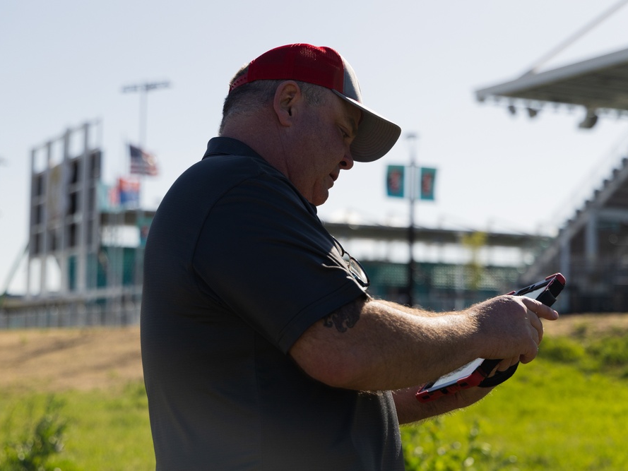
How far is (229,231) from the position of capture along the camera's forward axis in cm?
199

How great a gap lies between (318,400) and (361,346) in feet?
0.72

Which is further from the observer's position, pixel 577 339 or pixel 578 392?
pixel 577 339

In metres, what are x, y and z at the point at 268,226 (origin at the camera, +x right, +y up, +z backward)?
(-0.11, 0.02, -1.99)

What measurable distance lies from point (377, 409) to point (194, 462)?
1.65 ft

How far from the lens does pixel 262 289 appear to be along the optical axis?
1942 mm

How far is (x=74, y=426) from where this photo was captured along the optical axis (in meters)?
12.1

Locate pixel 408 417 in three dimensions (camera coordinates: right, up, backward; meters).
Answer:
(0.31, -0.59, -2.72)

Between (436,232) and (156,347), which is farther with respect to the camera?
(436,232)

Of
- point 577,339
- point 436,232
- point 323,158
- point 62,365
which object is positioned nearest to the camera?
point 323,158

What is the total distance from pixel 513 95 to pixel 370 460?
137ft

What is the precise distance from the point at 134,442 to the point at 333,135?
8.92 m

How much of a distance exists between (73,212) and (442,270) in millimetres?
26978

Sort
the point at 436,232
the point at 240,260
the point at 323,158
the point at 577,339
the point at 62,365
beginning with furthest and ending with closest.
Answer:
the point at 436,232 > the point at 62,365 > the point at 577,339 > the point at 323,158 > the point at 240,260

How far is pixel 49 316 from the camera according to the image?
50029mm

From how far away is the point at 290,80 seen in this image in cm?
234

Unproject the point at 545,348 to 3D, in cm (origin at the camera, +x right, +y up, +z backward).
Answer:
(495, -241, -1789)

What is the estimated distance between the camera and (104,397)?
1719 centimetres

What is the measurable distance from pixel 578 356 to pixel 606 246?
24.7 meters

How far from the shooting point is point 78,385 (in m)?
22.4

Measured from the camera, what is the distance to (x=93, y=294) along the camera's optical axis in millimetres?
54023

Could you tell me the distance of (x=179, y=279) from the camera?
6.90 feet
